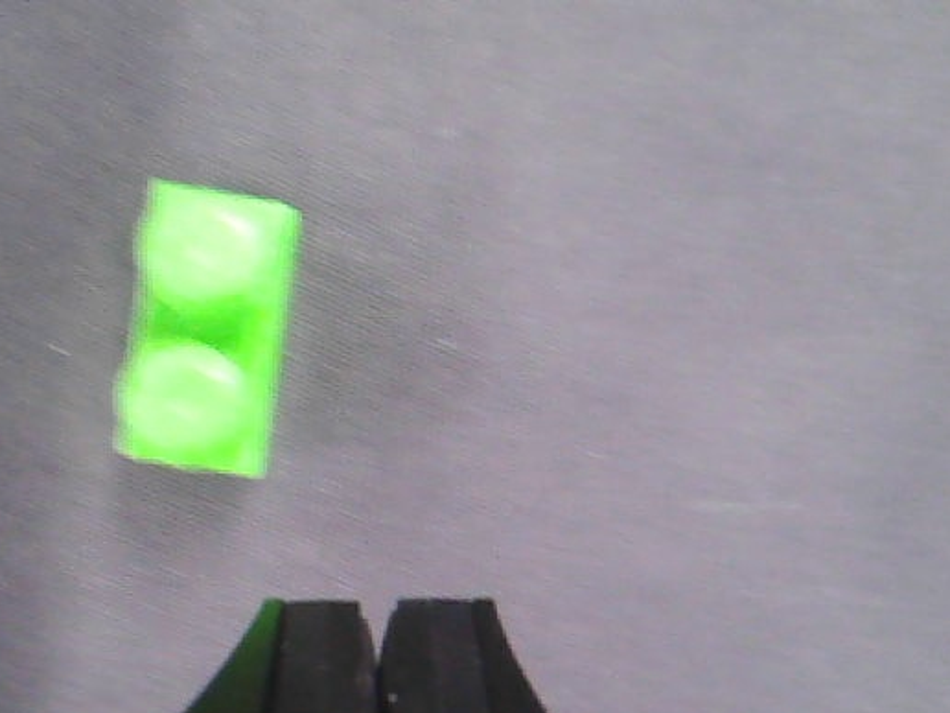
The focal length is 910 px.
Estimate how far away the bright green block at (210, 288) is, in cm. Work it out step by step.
Physical span ~ 6.4 cm
Opposite edges: (185, 468), (225, 191)
Span in the image = sqrt((225 - 185)**2 + (468 - 191)**2) = 280 px
Distance = focal length * physical span / span in the image = 910 * 6.4 / 280 = 20.8 cm
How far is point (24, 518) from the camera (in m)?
0.24
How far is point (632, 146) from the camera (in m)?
0.24
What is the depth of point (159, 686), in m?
0.25
